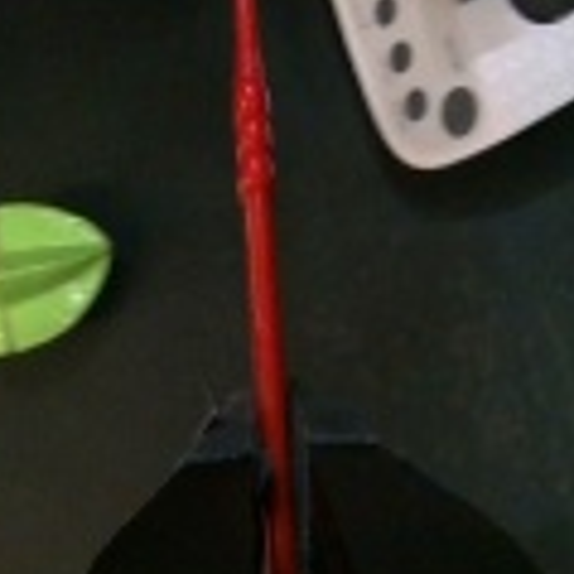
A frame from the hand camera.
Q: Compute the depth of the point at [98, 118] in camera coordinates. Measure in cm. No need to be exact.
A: Around 34 cm.
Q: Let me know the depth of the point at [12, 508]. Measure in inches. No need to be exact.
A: Looks like 14 in.
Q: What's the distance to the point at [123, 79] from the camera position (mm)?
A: 333 mm.
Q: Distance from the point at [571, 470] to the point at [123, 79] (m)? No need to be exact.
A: My estimate is 0.22 m.
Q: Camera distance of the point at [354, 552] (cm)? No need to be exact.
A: Depth: 9 cm.
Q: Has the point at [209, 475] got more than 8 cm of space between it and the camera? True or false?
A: True.
